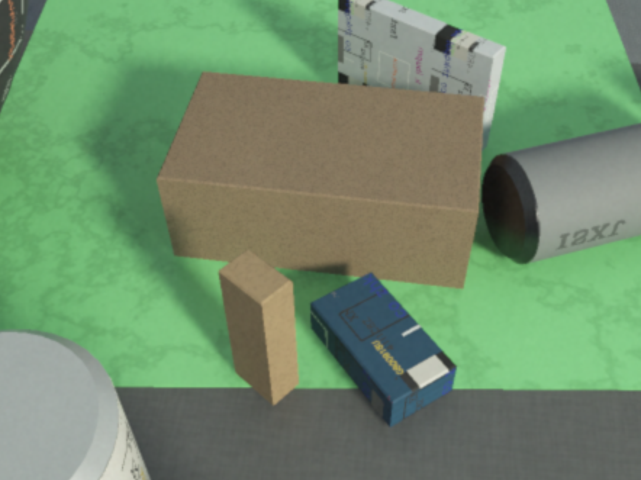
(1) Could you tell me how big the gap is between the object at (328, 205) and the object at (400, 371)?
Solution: 1.2 cm
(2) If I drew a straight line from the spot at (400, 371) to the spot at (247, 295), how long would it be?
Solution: 7.6 cm
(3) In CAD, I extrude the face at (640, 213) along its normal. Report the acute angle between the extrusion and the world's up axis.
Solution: 77°
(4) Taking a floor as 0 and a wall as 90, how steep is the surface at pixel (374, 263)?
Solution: 90°
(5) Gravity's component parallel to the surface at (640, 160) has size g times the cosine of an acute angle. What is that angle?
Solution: 67°
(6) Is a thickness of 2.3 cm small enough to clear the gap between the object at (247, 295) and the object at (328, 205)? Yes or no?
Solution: Yes
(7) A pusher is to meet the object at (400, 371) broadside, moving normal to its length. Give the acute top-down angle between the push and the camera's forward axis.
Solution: 57°
